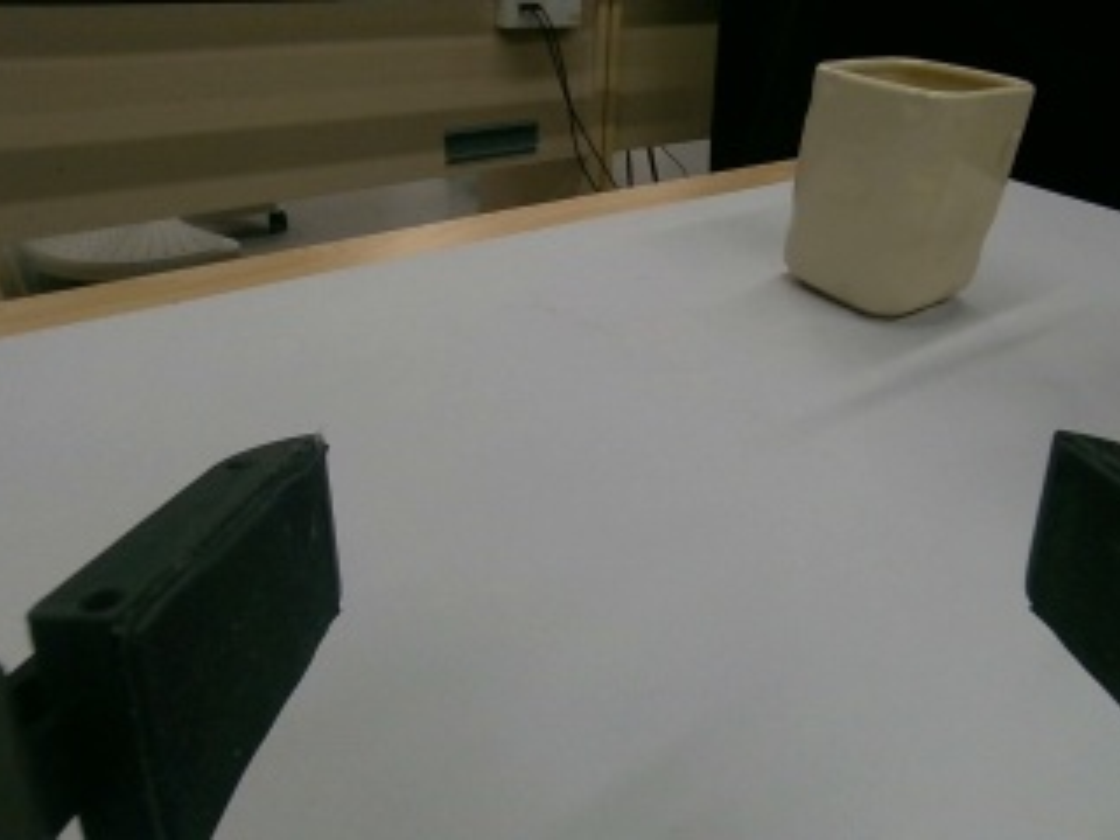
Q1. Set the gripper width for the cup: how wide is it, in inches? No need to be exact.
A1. 4 in

